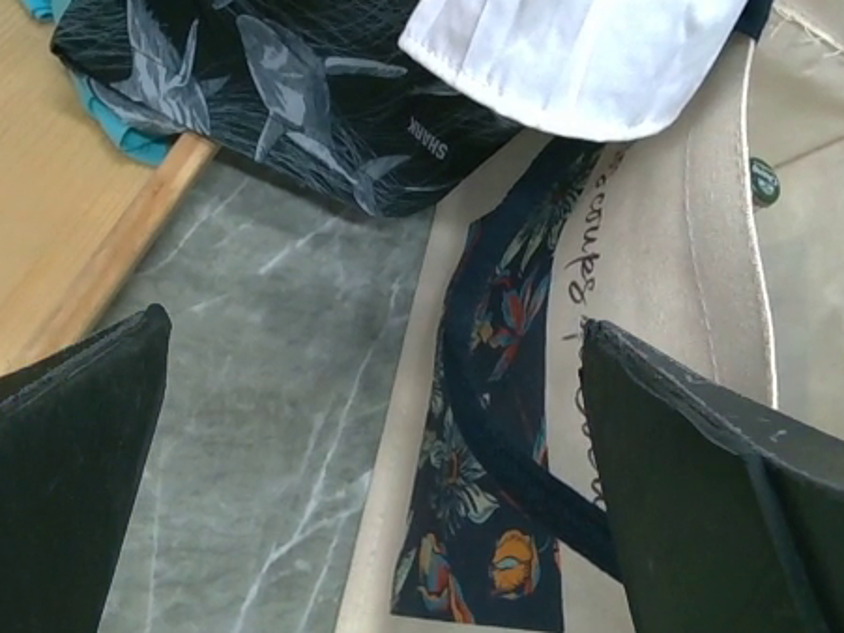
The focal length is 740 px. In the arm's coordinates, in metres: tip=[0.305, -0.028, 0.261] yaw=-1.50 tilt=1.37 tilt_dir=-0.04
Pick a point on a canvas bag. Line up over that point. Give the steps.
Canvas bag: at (843, 304)
Going straight down, the gripper lands at: (138, 483)
Offset right in the image ≈ 0.295 m
Offset up in the image ≈ 0.088 m
Image right, in the arm's axes = (cos(yaw), sin(yaw)) = (cos(-1.50), sin(-1.50)) = (0.071, -0.997)
Image up, in the arm's axes = (-sin(yaw), cos(yaw)) = (0.997, 0.071)
Move = offset right * image right + offset up * image up = 0.295 * (0.071, -0.997) + 0.088 * (0.997, 0.071) = (0.109, -0.288) m
Target = tip + move = (0.305, -0.028) + (0.109, -0.288) = (0.414, -0.316) m
Length of the move = sqrt(0.109^2 + (-0.288)^2) = 0.308 m
Lined up already (within 0.02 m)? 0.308 >= 0.02, so no
